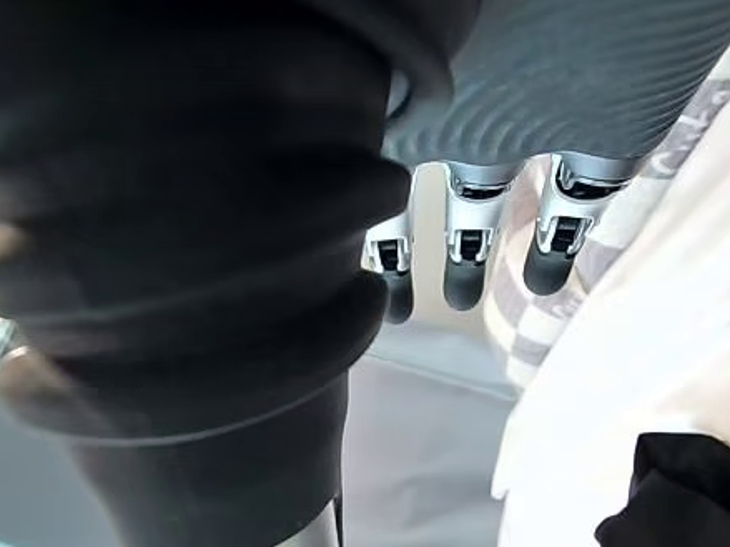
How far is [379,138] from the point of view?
68mm

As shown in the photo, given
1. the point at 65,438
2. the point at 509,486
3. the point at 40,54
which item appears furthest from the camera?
the point at 509,486

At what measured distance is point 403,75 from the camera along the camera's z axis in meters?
0.07

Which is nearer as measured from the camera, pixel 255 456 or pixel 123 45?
pixel 123 45

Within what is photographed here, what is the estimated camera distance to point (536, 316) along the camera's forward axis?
1.11 meters

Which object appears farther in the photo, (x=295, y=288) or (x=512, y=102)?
(x=512, y=102)

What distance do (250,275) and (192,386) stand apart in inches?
0.58

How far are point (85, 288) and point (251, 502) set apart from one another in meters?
0.04

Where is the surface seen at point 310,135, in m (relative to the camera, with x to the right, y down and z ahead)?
(-0.006, -0.014, 0.055)

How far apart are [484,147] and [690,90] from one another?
34 mm

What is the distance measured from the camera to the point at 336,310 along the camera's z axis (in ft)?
0.22

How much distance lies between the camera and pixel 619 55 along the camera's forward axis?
2.81 inches

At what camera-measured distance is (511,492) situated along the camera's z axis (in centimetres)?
123.7

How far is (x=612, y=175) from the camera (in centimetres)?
11.3

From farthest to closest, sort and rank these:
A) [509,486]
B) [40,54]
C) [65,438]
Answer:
[509,486] > [65,438] > [40,54]

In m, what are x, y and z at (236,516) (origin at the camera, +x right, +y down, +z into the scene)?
(-0.018, 0.035, 0.070)

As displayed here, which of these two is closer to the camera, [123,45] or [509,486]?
[123,45]

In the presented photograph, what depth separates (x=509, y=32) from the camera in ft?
0.23

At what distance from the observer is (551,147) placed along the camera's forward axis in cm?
9.2

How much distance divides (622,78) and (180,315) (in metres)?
0.07

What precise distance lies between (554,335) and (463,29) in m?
1.11

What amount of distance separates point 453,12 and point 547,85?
21 millimetres

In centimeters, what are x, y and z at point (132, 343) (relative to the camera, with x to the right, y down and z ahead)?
(-2.5, 0.8, 5.7)
